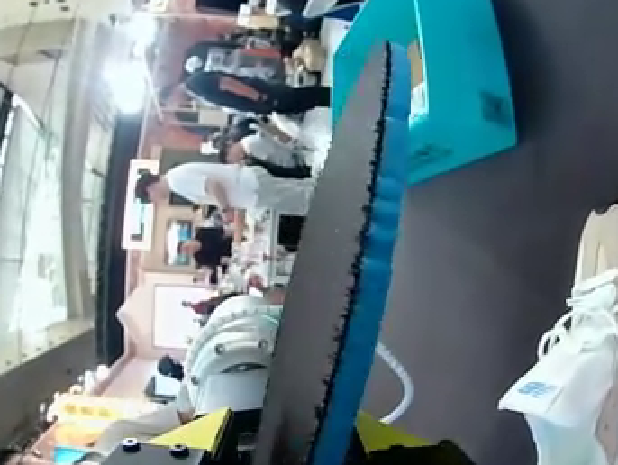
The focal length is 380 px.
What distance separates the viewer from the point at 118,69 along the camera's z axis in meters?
5.37

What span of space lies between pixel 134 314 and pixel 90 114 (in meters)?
3.39

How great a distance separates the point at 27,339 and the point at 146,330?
2.04m

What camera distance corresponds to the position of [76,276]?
553.3 centimetres

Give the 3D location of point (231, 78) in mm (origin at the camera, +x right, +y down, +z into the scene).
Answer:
(-629, -1305, 2956)

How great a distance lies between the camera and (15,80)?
13.853ft

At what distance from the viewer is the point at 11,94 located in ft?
14.18

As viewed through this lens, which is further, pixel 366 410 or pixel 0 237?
pixel 0 237

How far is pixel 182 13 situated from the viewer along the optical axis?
206.11 inches

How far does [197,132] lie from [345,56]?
5291 mm

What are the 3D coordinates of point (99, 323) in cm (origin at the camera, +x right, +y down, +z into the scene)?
(-368.3, 153.8, 582.0)

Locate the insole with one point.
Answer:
(337, 262)

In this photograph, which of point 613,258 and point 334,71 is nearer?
point 613,258

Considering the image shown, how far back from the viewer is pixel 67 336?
524.1 centimetres

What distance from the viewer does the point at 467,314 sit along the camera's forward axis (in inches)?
19.78

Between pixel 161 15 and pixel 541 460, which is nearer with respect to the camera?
pixel 541 460

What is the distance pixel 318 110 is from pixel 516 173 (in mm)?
2836

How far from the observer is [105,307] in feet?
19.14
